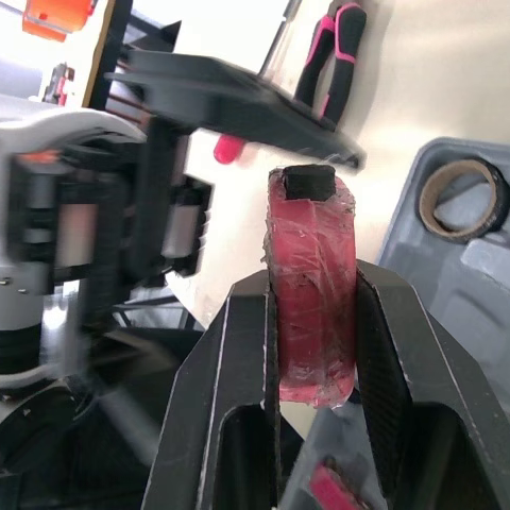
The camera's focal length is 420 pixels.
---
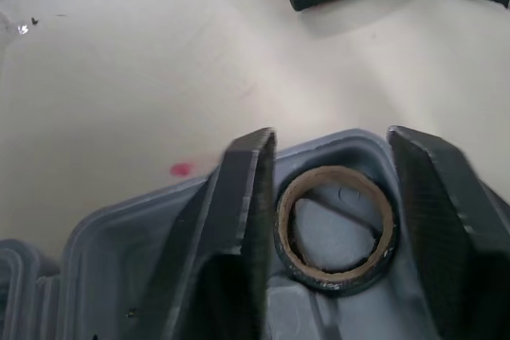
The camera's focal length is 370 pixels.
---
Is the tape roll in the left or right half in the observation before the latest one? Right.
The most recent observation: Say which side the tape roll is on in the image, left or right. Right.
